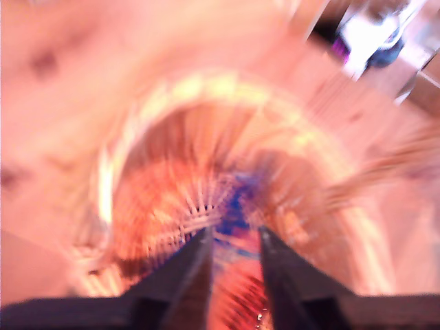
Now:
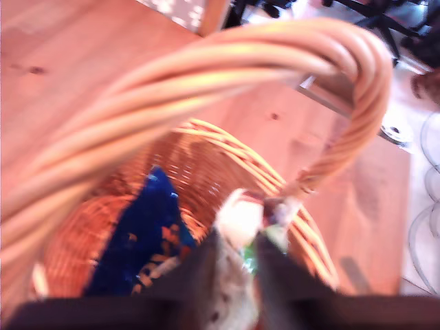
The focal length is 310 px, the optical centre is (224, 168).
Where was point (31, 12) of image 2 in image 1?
out of view
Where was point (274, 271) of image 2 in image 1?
on the gripper
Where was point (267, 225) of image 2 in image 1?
moved
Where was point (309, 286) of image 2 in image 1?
on the gripper
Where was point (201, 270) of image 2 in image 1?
on the gripper
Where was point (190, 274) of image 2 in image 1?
on the gripper
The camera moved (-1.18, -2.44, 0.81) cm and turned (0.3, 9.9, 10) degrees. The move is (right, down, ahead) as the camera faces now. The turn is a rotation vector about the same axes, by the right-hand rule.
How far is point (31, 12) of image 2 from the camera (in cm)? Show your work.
In image 1: out of view, so can't triangulate
Depth ≈ 44.2 cm
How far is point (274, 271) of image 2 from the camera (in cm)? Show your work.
In image 1: it moves with the camera, so can't triangulate
Depth ≈ 10.0 cm
